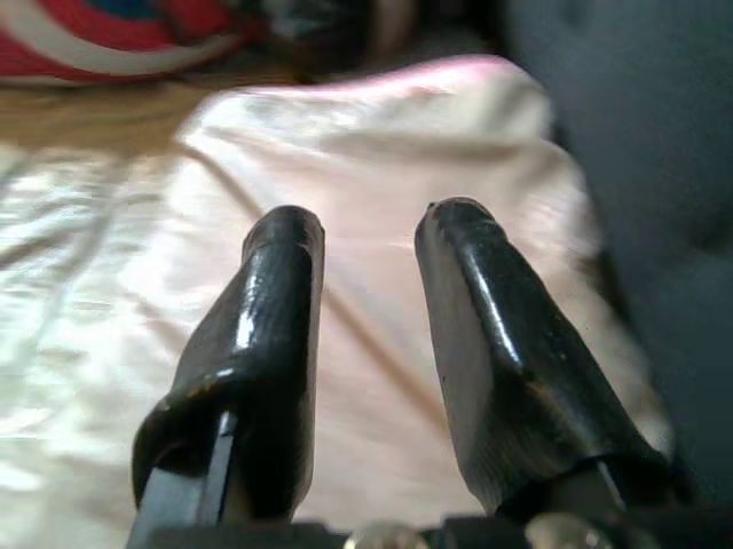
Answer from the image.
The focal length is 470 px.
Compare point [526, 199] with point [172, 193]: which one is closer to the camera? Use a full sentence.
Comparing point [526, 199] with point [172, 193], the nearer to the camera is point [526, 199].
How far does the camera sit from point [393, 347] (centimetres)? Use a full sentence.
Relative to the camera, point [393, 347] sits at a depth of 26.1 centimetres.
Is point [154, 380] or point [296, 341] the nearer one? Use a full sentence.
Measured from the camera, the closer of point [154, 380] and point [296, 341] is point [296, 341].
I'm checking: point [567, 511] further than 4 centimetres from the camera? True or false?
True
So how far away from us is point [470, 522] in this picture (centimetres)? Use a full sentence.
Looking through the camera, point [470, 522] is about 5.2 centimetres away.
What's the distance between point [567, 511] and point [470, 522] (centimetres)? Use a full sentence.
Between point [567, 511] and point [470, 522], the distance is 2.2 centimetres.
